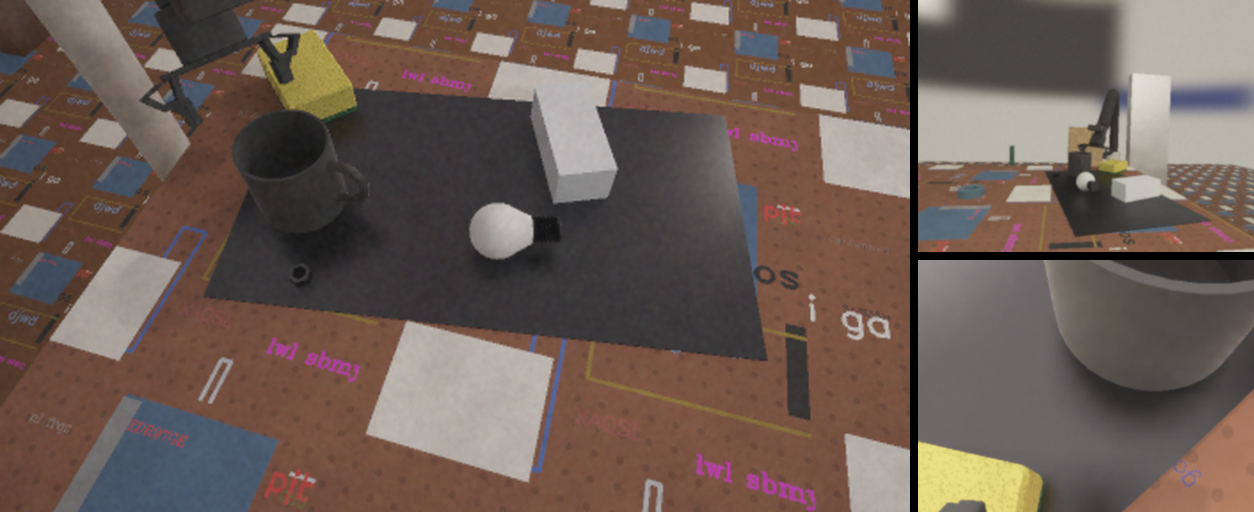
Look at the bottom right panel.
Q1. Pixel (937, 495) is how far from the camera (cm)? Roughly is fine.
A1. I'd say 12 centimeters.

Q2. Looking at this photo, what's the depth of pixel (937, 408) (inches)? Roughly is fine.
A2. Depth: 7 inches.

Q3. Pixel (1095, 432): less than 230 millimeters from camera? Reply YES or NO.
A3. YES.

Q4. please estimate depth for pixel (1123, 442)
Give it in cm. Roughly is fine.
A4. 16 centimeters from the camera.

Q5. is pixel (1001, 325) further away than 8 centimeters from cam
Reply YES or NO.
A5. YES.

